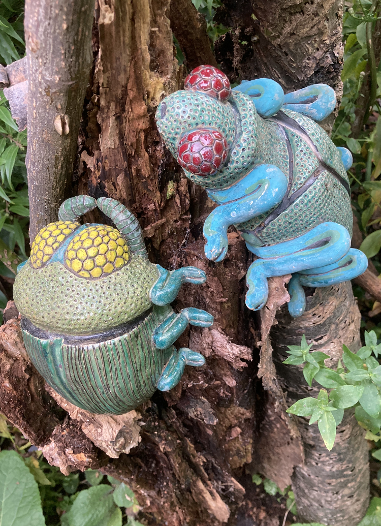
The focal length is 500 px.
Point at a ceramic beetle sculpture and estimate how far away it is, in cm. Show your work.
Location: (267, 177)
Edge pixels: (200, 65), (330, 282)
Apparent span = sqrt((330 - 200)^2 + (282 - 65)^2) = 253 px
True span ≈ 25.3 cm
Distance from the camera = focal length * true span / apparent span = 500 * 25.3 / 253 = 50.0 cm
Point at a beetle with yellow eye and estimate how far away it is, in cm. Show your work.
Location: (103, 311)
Edge pixels: (61, 205), (139, 404)
Apparent span = sqrt((139 - 61)^2 + (404 - 205)^2) = 214 px
True span ≈ 21.3 cm
Distance from the camera = focal length * true span / apparent span = 500 * 21.3 / 214 = 49.8 cm
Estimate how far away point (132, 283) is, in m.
0.490
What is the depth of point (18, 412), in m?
0.667
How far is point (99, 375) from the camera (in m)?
0.494
